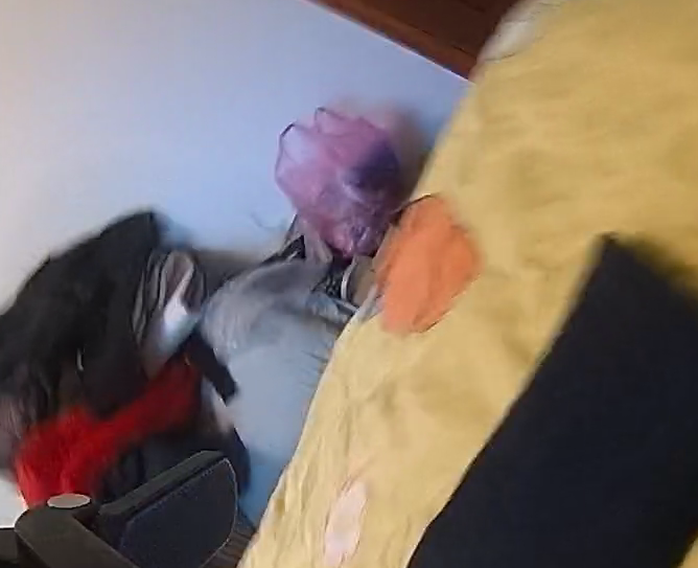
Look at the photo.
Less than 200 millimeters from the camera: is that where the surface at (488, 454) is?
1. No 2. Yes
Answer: 1.
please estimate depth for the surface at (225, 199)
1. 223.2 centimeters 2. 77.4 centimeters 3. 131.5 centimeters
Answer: 1.
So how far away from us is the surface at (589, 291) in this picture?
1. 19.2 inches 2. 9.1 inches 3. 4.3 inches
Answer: 2.
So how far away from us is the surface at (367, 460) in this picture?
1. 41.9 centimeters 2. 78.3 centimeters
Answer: 1.
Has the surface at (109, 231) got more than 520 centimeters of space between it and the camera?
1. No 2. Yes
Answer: 1.
